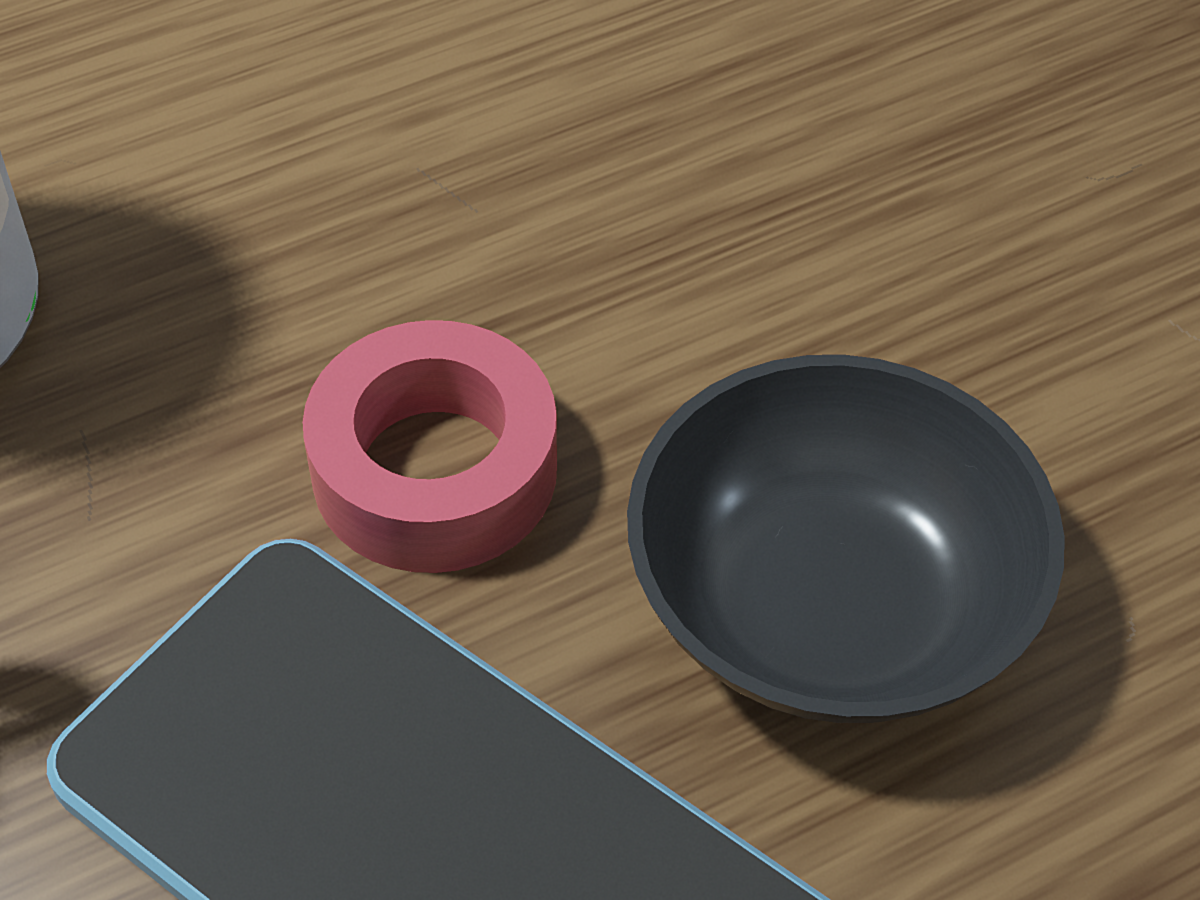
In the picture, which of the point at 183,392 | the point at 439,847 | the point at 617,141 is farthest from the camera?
the point at 617,141

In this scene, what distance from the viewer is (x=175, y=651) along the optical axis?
16.09 inches

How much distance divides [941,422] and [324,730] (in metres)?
0.14

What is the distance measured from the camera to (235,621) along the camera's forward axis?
41.3cm

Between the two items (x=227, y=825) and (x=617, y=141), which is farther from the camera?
(x=617, y=141)

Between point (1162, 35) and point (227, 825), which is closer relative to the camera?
point (227, 825)

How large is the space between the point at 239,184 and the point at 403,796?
17.5 cm

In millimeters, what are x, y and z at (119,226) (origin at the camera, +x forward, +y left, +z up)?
(487, 114, 53)

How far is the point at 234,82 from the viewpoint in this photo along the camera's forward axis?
51.7cm

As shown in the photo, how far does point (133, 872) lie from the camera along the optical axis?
389 mm

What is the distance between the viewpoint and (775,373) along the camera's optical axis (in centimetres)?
42.8

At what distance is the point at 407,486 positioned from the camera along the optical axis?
0.42 m

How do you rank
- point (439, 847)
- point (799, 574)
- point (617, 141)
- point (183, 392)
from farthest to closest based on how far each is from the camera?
point (617, 141) → point (183, 392) → point (799, 574) → point (439, 847)

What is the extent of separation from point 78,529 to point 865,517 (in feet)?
0.55

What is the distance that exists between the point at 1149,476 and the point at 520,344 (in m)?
0.14

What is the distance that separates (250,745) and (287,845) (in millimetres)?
23

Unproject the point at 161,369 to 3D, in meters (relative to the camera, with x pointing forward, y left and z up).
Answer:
(0.462, 0.099, 0.018)

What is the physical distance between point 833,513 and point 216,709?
0.14m

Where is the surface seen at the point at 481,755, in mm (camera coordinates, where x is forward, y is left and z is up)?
(396, 23, -59)

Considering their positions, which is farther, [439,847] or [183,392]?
[183,392]

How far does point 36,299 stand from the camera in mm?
468

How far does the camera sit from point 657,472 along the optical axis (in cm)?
41.5

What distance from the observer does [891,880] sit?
0.39 meters
